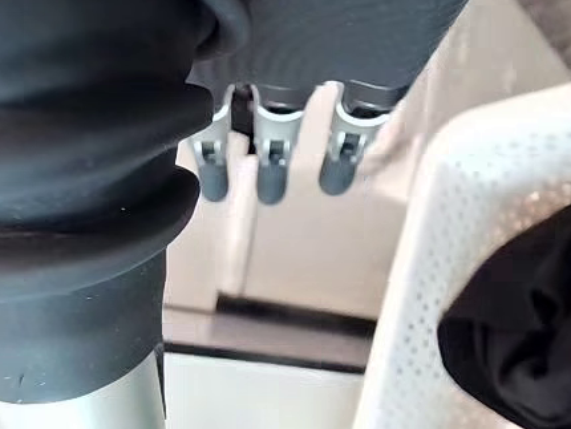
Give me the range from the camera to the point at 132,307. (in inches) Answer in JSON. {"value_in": 2.6}
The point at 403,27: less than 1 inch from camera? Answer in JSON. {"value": false}
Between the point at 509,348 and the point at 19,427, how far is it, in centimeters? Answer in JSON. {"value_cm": 23.9}
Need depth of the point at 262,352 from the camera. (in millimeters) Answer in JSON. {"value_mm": 261}
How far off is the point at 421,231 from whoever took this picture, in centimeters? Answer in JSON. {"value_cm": 23.3}
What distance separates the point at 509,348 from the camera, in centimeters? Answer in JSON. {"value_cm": 22.9}
